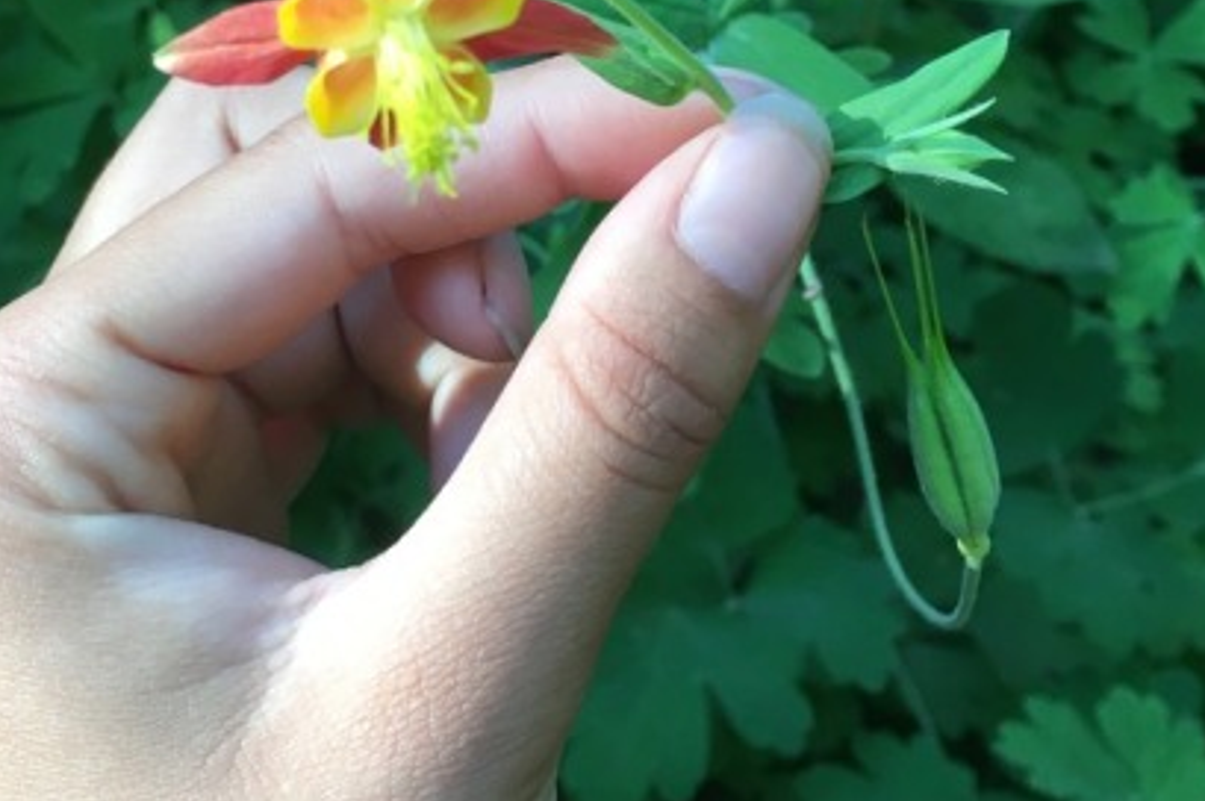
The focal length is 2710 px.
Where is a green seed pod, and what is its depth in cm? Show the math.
Location: (944, 419)
Endpoints: (908, 216), (979, 566)
Span in the image = sqrt((979 - 908)^2 + (566 - 216)^2) = 357 px
True span: about 3.7 cm
Depth = focal length * true span / span in the image = 2710 * 3.7 / 357 = 28.1 cm
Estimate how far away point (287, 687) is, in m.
0.276
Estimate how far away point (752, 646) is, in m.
0.404
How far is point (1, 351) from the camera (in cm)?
30.4
